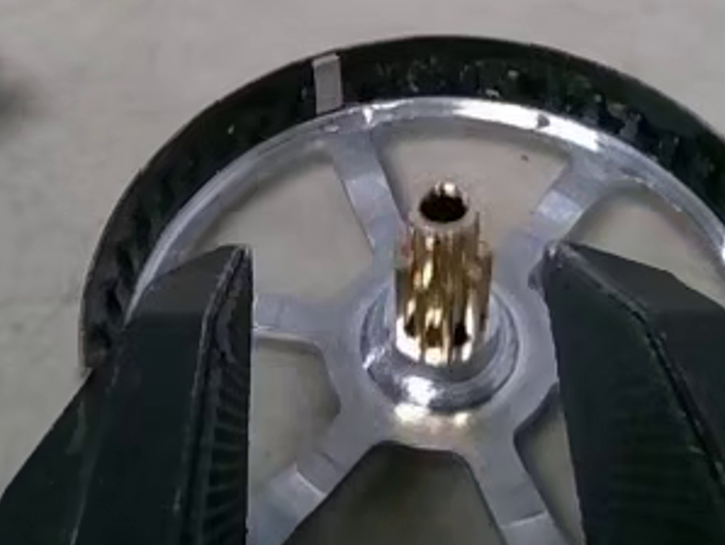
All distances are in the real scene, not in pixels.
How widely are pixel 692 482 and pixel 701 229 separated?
74mm

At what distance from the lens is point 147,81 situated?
157mm

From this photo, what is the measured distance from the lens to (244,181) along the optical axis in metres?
0.138

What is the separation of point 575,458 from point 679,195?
5.9 cm

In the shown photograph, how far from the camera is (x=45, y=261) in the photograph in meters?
0.138

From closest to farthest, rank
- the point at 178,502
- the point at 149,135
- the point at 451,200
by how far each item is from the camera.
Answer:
the point at 178,502 < the point at 451,200 < the point at 149,135

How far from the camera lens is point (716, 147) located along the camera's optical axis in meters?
0.135

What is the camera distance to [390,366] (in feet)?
0.384

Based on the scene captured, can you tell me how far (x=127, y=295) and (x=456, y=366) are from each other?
0.149 ft

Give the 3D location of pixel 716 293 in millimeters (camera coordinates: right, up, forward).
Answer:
(46, -2, 130)

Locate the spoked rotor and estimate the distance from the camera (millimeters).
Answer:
(458,363), 116 millimeters

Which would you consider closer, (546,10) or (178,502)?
(178,502)

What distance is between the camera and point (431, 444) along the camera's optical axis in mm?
114

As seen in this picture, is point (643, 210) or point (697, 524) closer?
point (697, 524)

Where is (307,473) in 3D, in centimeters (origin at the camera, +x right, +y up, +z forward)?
(-0.6, -2.3, 11.2)

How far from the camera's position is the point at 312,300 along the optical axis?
12.7cm

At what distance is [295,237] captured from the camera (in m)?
0.135

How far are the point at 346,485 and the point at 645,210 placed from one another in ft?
0.193
